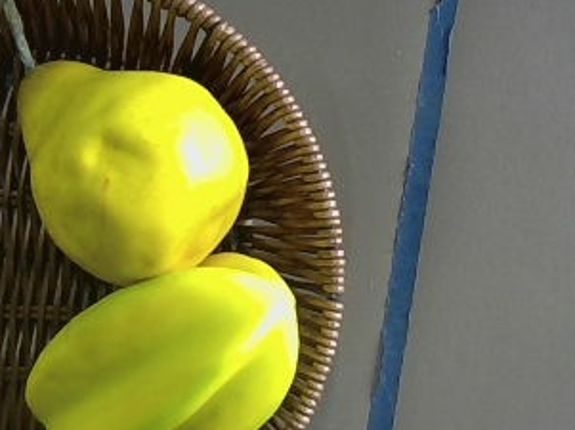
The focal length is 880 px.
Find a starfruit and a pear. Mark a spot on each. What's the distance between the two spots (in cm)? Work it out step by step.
Starfruit: at (165, 367), depth ≈ 27.9 cm
Pear: at (132, 167), depth ≈ 26.8 cm
Offset in the image plane ≈ 6.4 cm
Depth offset = 27.9 - 26.8 = 1.1 cm
Total distance = sqrt(offset in the image plane^2 + depth offset^2) = sqrt(6.4^2 + 1.1^2) = 6.5 cm
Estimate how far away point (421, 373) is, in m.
0.36
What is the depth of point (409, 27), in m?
0.35
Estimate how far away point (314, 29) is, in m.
0.35
